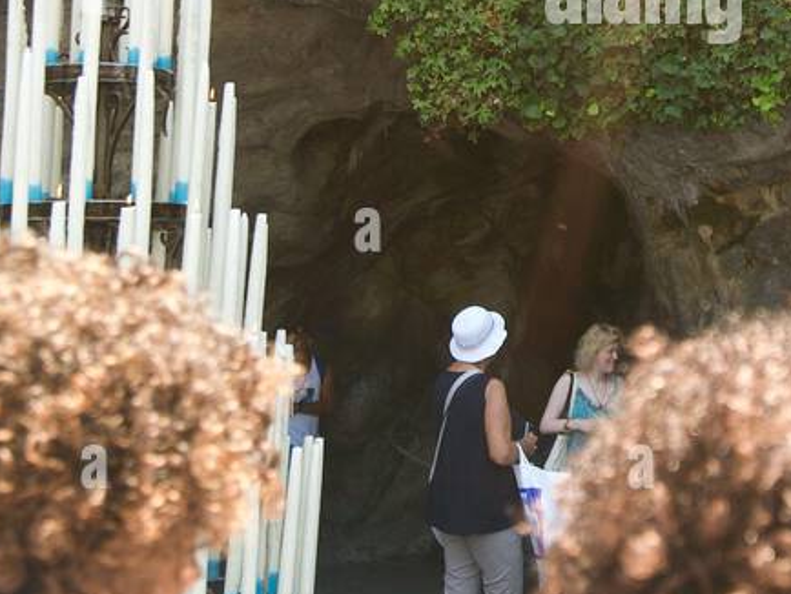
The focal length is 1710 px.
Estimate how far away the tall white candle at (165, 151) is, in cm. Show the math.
Edge pixels: (166, 100), (167, 202)
Actual size ≈ 31.4 cm
Apparent size = √((167 - 166)² + (202 - 100)²) = 102 px
Distance = focal length × actual size / apparent size = 1710 × 31.4 / 102 = 526.4 cm
